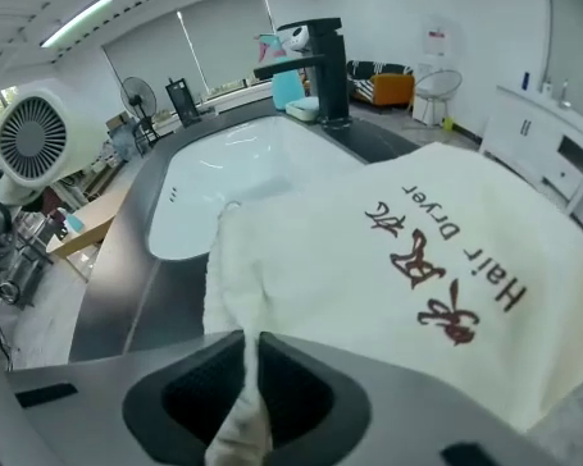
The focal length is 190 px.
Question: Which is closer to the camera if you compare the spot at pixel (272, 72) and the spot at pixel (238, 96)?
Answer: The spot at pixel (272, 72)

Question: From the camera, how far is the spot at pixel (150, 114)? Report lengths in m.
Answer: Roughly 2.442 m

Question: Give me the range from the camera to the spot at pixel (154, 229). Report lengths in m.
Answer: Roughly 0.205 m

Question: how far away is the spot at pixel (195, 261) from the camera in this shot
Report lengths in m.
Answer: Roughly 0.159 m

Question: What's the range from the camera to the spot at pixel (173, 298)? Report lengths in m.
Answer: Roughly 0.131 m

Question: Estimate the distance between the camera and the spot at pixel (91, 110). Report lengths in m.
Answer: Roughly 2.413 m

